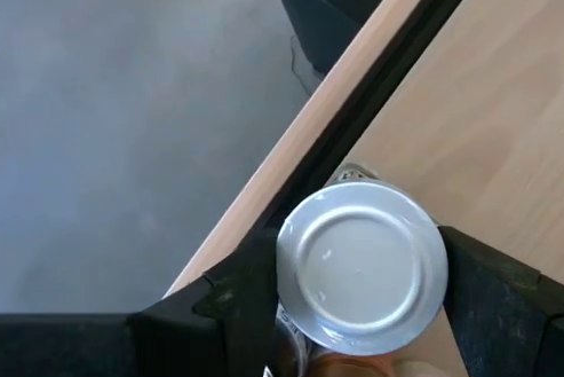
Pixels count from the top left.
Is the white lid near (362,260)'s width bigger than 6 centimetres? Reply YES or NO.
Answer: NO
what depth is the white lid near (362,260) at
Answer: 89 millimetres
